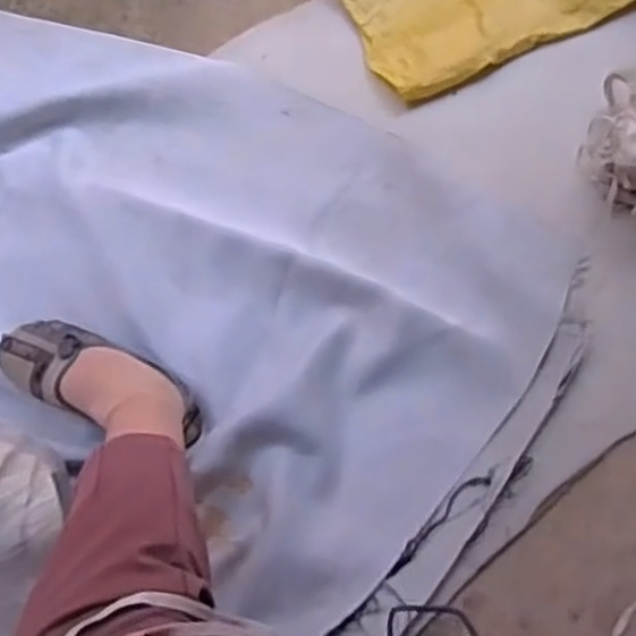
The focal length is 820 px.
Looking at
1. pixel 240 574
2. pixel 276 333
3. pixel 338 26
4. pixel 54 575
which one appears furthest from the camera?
pixel 338 26

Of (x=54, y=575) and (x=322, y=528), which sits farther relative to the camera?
(x=322, y=528)

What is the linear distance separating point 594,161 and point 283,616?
68.3cm

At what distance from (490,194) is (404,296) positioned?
193mm

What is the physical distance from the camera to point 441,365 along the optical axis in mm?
944

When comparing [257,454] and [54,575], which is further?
[257,454]

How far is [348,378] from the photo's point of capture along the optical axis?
0.947m

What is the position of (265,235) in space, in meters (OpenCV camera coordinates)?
(-0.062, -0.108, 1.037)

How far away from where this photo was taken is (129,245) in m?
1.037

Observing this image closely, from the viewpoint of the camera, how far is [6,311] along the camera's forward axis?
1.005 metres

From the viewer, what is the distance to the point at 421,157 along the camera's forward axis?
107.9 cm

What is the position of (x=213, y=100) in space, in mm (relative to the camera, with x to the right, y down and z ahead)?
(-143, -308, 1143)

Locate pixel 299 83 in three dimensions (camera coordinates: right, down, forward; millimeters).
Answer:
(-24, -345, 1173)

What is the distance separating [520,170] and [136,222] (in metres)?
0.506

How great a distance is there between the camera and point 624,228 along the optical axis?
1047mm

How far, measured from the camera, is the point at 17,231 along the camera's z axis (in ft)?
3.410

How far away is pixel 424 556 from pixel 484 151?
1.757 ft

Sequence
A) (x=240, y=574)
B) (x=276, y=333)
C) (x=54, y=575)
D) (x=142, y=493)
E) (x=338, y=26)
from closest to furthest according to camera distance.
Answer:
1. (x=54, y=575)
2. (x=142, y=493)
3. (x=240, y=574)
4. (x=276, y=333)
5. (x=338, y=26)

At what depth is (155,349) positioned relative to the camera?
985 millimetres

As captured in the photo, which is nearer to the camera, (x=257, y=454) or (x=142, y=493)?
(x=142, y=493)

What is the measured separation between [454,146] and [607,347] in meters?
0.342

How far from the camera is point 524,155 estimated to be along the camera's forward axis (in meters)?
1.088

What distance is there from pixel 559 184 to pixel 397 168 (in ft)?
0.719
